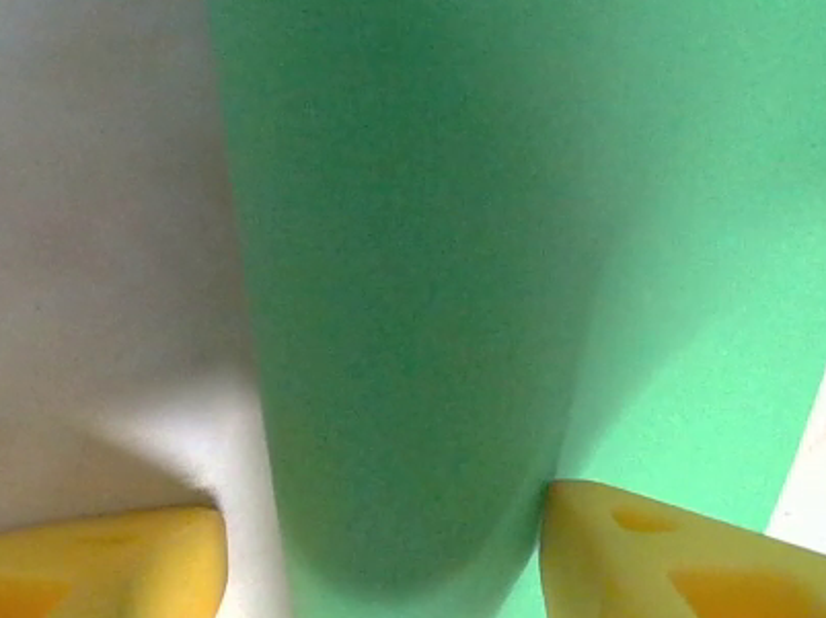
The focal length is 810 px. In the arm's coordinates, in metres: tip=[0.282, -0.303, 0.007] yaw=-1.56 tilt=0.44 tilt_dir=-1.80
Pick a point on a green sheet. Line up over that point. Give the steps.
Green sheet: at (584, 5)
Where the gripper would land: (368, 515)
Error right in the picture ≈ 0.021 m
Error up in the picture ≈ 0.058 m
Picture right, in the arm's axes = (cos(yaw), sin(yaw)) = (cos(-1.56), sin(-1.56)) = (0.011, -1.000)
Picture up, in the arm's axes = (-sin(yaw), cos(yaw)) = (1.000, 0.011)
Move = error right × picture right + error up × picture up = 0.021 × (0.011, -1.000) + 0.058 × (1.000, 0.011) = (0.058, -0.020) m
Goal = tip + move = (0.282, -0.303) + (0.058, -0.020) = (0.340, -0.323) m
Distance to move = √(0.058² + (-0.020)²) = 0.061 m
Already lined up (within 0.02 m)? 0.061 ≥ 0.02, so no
